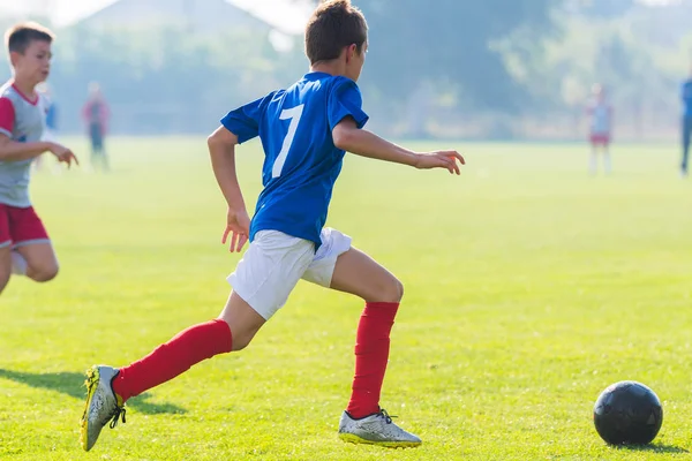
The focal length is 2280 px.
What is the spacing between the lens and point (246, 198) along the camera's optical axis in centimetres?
4409

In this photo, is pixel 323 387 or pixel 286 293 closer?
pixel 286 293

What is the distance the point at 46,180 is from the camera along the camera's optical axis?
63406 mm

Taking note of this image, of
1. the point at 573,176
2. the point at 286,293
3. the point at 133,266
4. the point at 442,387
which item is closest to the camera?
the point at 286,293

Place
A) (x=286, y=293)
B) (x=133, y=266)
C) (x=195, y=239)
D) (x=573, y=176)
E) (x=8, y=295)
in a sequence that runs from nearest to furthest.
(x=286, y=293)
(x=8, y=295)
(x=133, y=266)
(x=195, y=239)
(x=573, y=176)

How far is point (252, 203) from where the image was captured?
136 ft

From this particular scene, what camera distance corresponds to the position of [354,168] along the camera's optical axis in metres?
77.4

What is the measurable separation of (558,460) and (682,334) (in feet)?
20.8

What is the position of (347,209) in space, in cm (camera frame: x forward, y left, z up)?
(4022, -3, 38)

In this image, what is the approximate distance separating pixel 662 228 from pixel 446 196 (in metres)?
15.7

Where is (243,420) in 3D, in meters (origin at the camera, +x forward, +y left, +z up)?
(11.57, 0.52, -0.96)

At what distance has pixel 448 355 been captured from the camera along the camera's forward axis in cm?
1503

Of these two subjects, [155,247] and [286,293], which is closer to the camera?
[286,293]

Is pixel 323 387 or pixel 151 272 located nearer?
pixel 323 387

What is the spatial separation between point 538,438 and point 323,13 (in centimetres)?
228

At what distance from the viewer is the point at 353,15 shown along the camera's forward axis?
1002 centimetres

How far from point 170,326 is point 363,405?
23.3 feet

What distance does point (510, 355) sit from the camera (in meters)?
14.9

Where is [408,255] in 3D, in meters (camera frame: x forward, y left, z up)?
(26.37, -0.73, -0.29)

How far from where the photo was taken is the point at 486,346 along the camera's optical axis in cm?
1555

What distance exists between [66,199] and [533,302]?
28.7m

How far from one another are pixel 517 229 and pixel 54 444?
71.1ft

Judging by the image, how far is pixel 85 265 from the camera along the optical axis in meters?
25.4
